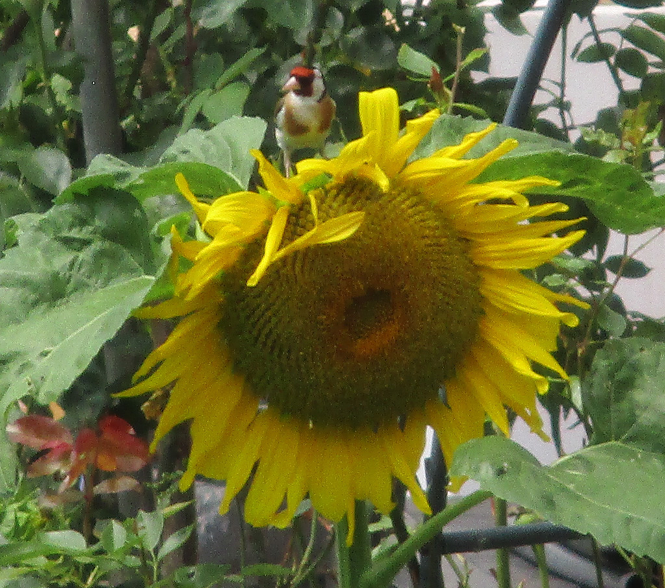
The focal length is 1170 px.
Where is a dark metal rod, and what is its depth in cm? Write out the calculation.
Position in the image: (505, 537)
Opposite edges: (443, 542), (585, 535)
Apparent span = √((585 − 443)² + (542 − 535)²) = 142 px
Physical span ≈ 10.8 cm
Depth = focal length × physical span / apparent span = 1170 × 10.8 / 142 = 89.0 cm
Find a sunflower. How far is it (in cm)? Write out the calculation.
Position in the image: (356, 320)
Opposite edges: (154, 444), (552, 181)
Apparent span = √((552 − 154)² + (444 − 181)²) = 477 px
Physical span ≈ 34.3 cm
Depth = focal length × physical span / apparent span = 1170 × 34.3 / 477 = 84.1 cm
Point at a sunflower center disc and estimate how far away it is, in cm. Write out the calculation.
Position in the image: (356, 310)
Opposite edges: (248, 380), (465, 243)
Apparent span = √((465 − 248)² + (380 − 243)²) = 257 px
Physical span ≈ 18.3 cm
Depth = focal length × physical span / apparent span = 1170 × 18.3 / 257 = 83.3 cm
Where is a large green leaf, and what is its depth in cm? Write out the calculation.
Position in the image: (564, 167)
Opposite edges: (434, 125), (664, 211)
Apparent span = √((664 − 434)² + (211 − 125)²) = 246 px
Physical span ≈ 17.0 cm
Depth = focal length × physical span / apparent span = 1170 × 17.0 / 246 = 80.9 cm
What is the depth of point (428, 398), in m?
0.889
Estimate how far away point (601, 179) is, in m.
0.803
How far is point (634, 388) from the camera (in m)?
0.910
